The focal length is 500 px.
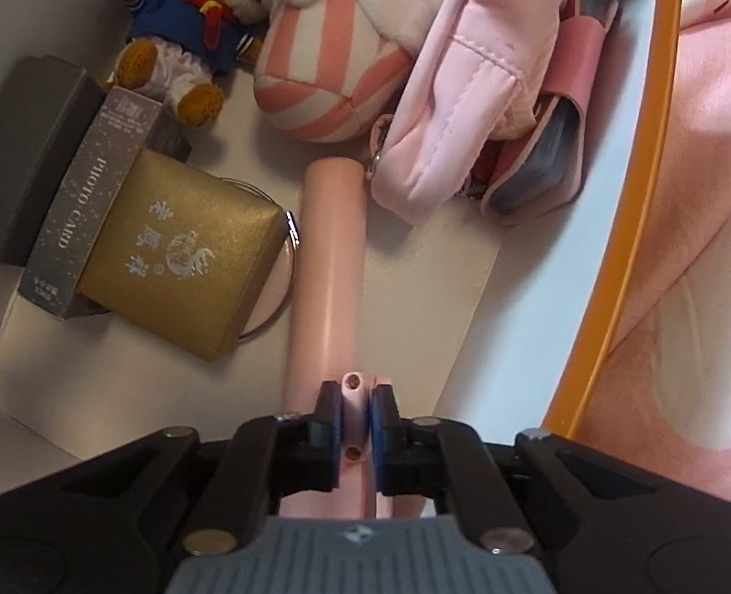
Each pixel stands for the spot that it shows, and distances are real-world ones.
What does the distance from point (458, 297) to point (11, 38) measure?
218 mm

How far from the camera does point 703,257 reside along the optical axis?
191 mm

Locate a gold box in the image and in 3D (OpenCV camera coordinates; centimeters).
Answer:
[186,261], at (-6.0, -1.2, 16.4)

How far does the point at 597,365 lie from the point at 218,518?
3.82 inches

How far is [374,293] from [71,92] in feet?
0.498

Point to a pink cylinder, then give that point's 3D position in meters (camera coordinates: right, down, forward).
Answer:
(331,268), at (-0.013, -0.011, 0.199)

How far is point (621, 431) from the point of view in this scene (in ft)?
0.617

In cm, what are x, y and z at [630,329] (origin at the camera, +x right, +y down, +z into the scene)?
(11.6, 1.5, 20.1)

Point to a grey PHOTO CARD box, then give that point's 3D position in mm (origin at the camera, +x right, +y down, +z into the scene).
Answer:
(92, 201), at (-98, -34, 161)

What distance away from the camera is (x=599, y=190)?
152 mm

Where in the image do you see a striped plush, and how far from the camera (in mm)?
(348,46), 157 mm

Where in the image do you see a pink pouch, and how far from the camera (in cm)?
(482, 66), 14.7 cm

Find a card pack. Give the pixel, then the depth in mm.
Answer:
(549, 154), 165 mm

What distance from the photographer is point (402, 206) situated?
0.596 ft

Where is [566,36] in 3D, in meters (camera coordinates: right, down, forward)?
(0.075, -0.096, 0.159)

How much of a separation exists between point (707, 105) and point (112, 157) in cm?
28.3

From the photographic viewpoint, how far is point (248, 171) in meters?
0.222

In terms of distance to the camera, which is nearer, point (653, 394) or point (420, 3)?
point (420, 3)

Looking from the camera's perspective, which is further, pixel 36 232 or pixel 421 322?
pixel 421 322

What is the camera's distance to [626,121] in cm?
14.6

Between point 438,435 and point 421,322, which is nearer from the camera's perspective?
point 438,435

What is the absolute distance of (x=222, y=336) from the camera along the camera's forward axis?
0.549ft

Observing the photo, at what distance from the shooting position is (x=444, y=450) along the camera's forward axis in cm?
8.6
